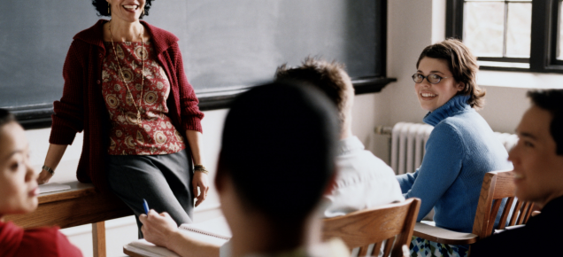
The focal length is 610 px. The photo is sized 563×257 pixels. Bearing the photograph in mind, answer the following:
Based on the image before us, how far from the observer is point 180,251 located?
1.53 metres

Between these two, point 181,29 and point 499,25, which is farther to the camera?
point 499,25

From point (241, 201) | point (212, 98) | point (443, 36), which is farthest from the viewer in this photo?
point (443, 36)

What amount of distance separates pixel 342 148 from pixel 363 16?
2942mm

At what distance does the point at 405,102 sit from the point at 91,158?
2611 millimetres

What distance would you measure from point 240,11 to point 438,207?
194cm

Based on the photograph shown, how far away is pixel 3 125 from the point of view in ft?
3.72

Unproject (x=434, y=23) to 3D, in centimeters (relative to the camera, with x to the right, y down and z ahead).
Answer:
(102, -70, 410)

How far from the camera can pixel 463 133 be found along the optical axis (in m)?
2.03

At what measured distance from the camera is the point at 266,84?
71 cm

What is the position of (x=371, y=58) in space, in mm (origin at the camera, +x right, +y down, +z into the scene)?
(628, -491, 4276)

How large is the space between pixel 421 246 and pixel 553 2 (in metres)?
2.34

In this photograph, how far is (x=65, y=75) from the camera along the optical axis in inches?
88.1

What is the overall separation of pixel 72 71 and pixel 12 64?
75 cm

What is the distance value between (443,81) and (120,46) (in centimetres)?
122

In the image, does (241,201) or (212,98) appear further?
(212,98)

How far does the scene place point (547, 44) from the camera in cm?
374

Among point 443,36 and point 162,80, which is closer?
point 162,80

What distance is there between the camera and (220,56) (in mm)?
3552

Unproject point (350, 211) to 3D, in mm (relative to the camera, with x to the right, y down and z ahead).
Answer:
(159, 192, 1416)

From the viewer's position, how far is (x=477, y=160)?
2025mm

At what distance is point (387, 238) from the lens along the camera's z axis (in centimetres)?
149

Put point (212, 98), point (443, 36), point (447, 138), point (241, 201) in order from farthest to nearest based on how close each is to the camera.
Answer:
point (443, 36), point (212, 98), point (447, 138), point (241, 201)
